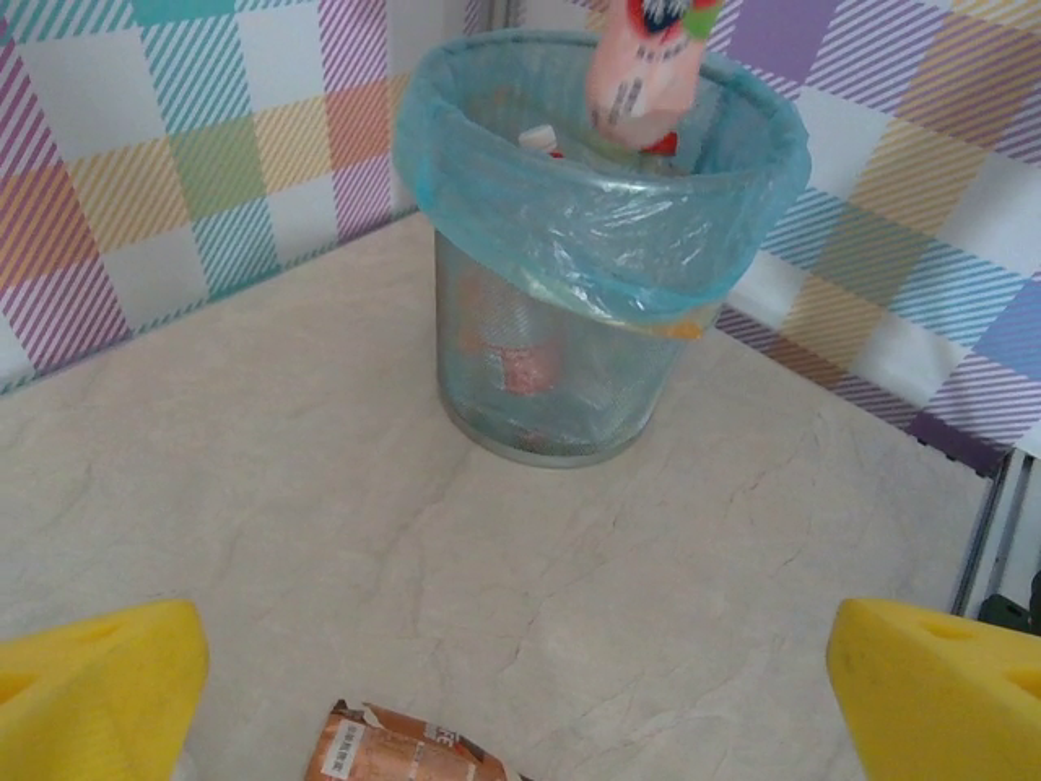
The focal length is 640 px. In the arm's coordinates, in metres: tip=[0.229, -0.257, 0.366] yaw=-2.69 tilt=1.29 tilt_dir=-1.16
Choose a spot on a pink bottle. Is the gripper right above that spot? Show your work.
Pink bottle: at (653, 61)
Spot straight below the gripper: below the picture
Gap right in the picture ≈ 0.088 m
Gap up in the picture ≈ 0.361 m
Picture right, in the arm's axes = (cos(yaw), sin(yaw)) = (cos(-2.69), sin(-2.69)) = (-0.900, -0.436)
Picture up, in the arm's axes = (-sin(yaw), cos(yaw)) = (0.436, -0.900)
Move = gap right × picture right + gap up × picture up = 0.088 × (-0.900, -0.436) + 0.361 × (0.436, -0.900) = (0.078, -0.363) m
New position = tip + move = (0.229, -0.257) + (0.078, -0.363) = (0.307, -0.620) m
Length of the move = √(0.078² + (-0.363)²) = 0.371 m
Lined up (within 0.02 m)? 0.371 ≥ 0.02, so no
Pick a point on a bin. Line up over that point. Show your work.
Bin: at (579, 261)
Spot straight below the gripper: below the picture
Gap right in the picture ≈ 0.056 m
Gap up in the picture ≈ 0.293 m
Picture right, in the arm's axes = (cos(yaw), sin(yaw)) = (cos(-2.69), sin(-2.69)) = (-0.900, -0.436)
Picture up, in the arm's axes = (-sin(yaw), cos(yaw)) = (0.436, -0.900)
Move = gap right × picture right + gap up × picture up = 0.056 × (-0.900, -0.436) + 0.293 × (0.436, -0.900) = (0.077, -0.288) m
New position = tip + move = (0.229, -0.257) + (0.077, -0.288) = (0.306, -0.545) m
Length of the move = √(0.077² + (-0.288)²) = 0.298 m
Lined up to begin with (within 0.02 m)? 0.298 ≥ 0.02, so no
